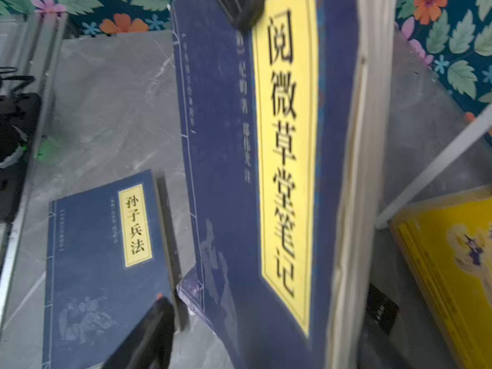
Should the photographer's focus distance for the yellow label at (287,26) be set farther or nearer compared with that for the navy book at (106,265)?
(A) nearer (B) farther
(A) nearer

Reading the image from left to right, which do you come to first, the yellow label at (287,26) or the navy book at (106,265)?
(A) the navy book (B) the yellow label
(A) the navy book

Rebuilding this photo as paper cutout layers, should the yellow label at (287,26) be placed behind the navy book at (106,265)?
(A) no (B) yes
(A) no

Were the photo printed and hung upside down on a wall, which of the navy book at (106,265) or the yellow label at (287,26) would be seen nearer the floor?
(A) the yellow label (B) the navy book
(A) the yellow label

